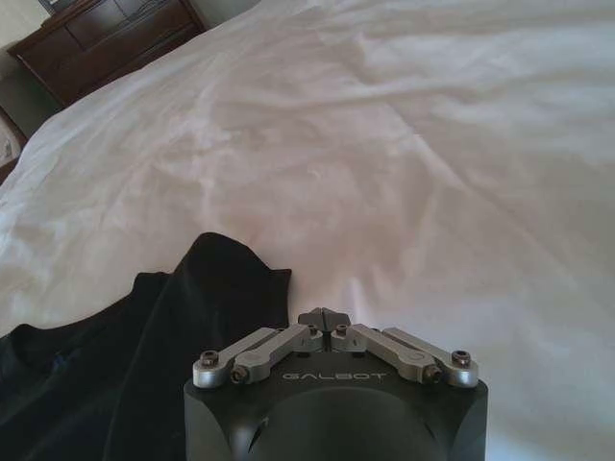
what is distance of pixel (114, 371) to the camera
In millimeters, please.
334
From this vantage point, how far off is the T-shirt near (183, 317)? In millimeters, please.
307
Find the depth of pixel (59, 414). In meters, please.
0.322
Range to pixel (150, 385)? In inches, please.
10.7
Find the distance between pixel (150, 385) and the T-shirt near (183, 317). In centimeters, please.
5.6
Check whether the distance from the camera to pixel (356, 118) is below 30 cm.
No
